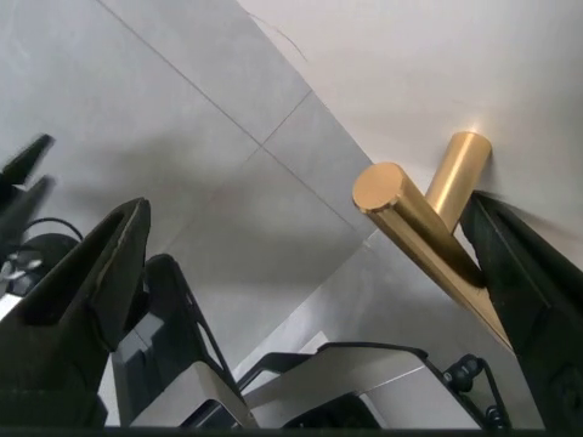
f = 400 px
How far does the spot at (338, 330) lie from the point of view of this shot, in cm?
92.5 centimetres
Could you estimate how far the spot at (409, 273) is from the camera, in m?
0.867 metres
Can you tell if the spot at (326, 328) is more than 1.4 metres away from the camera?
no
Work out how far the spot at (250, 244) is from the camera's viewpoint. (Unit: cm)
87.7 centimetres
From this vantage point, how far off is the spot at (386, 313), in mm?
865 millimetres
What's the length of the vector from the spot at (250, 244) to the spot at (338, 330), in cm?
28.5 centimetres
